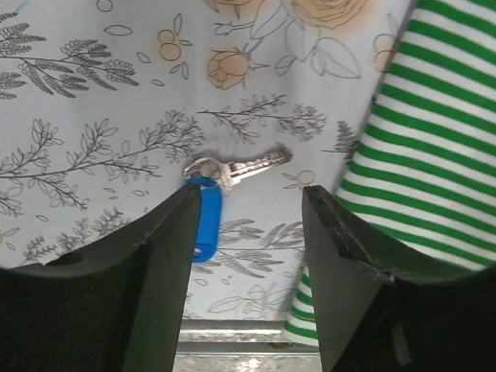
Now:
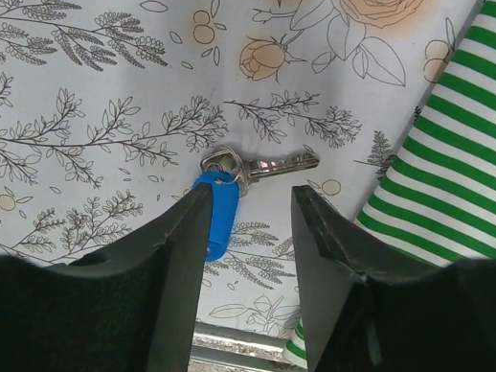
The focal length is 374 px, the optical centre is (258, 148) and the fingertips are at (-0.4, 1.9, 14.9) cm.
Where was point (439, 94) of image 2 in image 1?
[390, 83]
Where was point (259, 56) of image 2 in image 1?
[225, 66]
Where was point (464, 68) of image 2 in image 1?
[409, 57]
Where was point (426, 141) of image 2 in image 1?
[384, 125]
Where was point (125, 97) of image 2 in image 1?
[101, 119]
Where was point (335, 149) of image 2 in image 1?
[305, 142]
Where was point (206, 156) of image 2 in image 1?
[187, 165]
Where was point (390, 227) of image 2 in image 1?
[365, 206]
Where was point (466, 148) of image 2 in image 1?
[419, 127]
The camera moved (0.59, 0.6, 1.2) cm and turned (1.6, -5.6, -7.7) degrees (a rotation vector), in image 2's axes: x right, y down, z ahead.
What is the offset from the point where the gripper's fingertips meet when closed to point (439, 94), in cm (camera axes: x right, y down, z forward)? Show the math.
In image 1: (390, 83)
Lens distortion: small
Corrected for the turn = (390, 83) rotated by (-1.6, 5.6, 7.7) degrees = (439, 113)
Parallax in y = 113 - 94 = 19 px
Pixels from centre = 113 - 148 = -35 px
Depth = (focal length · move down - pixels from centre · move ahead) / parallax = (374 · 0.6 - (-35) · 1.2) / 19 = (224.4 - (-42)) / 19 = 266.4 / 19 = 14.0 cm
Right of the camera = (x - centre x) · depth / focal length = (439 - 258) · 14.0 / 374 = 6.8 cm
Down from the camera = (y - centre y) · depth / focal length = (94 - 148) · 14.0 / 374 = -2.0 cm
From the fingertips = (right, down, depth) - fingertips = (6.8, -2.0, 14.0) - (-0.4, 1.9, 14.9) = (7.2, -3.9, -0.9) cm
Would closing now pinch that exact spot? no
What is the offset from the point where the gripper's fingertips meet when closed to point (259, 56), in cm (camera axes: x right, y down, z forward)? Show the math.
In image 1: (225, 66)
Lens distortion: small
Corrected for the turn = (225, 66) rotated by (-1.6, 5.6, 7.7) degrees = (272, 76)
Parallax in y = 76 - 56 = 20 px
Pixels from centre = 76 - 148 = -72 px
Depth = (focal length · move down - pixels from centre · move ahead) / parallax = (374 · 0.6 - (-72) · 1.2) / 20 = (224.4 - (-86.4)) / 20 = 310.8 / 20 = 15.5 cm
Right of the camera = (x - centre x) · depth / focal length = (259 - 258) · 15.5 / 374 = 0.0 cm
Down from the camera = (y - centre y) · depth / focal length = (56 - 148) · 15.5 / 374 = -3.8 cm
From the fingertips = (right, down, depth) - fingertips = (0.0, -3.8, 15.5) - (-0.4, 1.9, 14.9) = (0.4, -5.7, 0.6) cm
Would closing now pinch that exact spot? no
